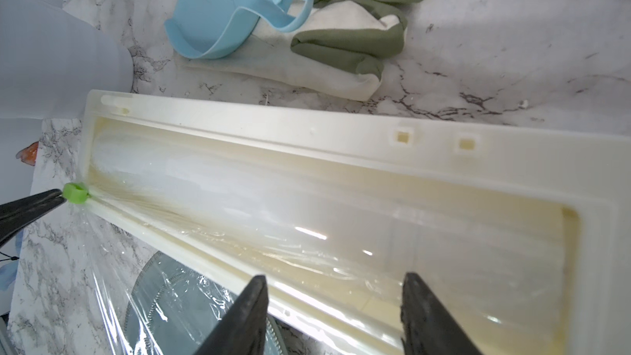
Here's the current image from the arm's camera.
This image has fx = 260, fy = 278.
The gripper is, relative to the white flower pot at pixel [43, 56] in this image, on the right.
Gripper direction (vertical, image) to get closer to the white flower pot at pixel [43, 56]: up.
